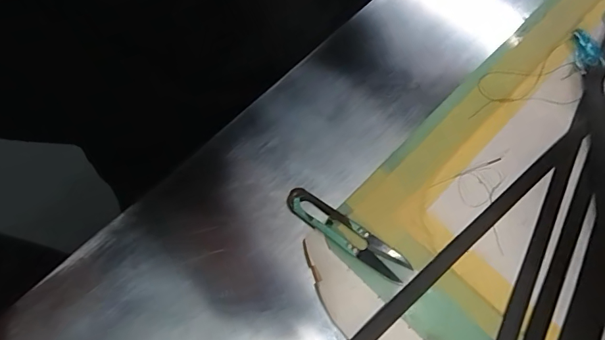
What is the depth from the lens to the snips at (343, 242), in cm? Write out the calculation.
Opposite edges: (290, 190), (411, 270)
Physical size across the line of sight ≈ 11.1 cm
Size in the image = √((411 − 290)² + (270 − 190)²) = 145 px
Focal length ≈ 410 px
Depth = focal length × physical size ÷ size in the image = 410 × 11.1 ÷ 145 = 31.4 cm
